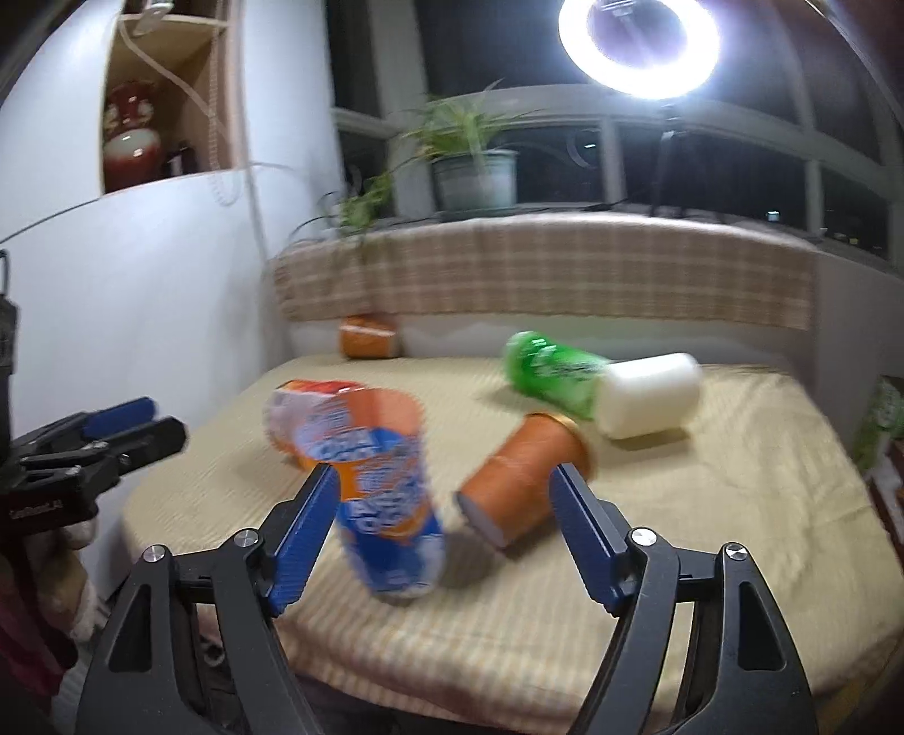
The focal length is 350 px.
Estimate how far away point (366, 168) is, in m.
0.95
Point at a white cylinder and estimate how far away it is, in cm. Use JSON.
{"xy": [654, 394], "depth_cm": 26.5}
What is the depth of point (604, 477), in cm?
26.2
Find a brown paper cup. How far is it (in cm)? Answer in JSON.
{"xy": [503, 498], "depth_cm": 20.1}
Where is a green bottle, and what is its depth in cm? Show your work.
Location: (541, 368)
Endpoints: (543, 399), (563, 345)
Apparent size = √((563 - 543)² + (399 - 345)²) = 58 px
True size ≈ 6.2 cm
Depth = focal length × true size / apparent size = 350 × 6.2 / 58 = 37.4 cm
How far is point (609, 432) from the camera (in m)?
0.29
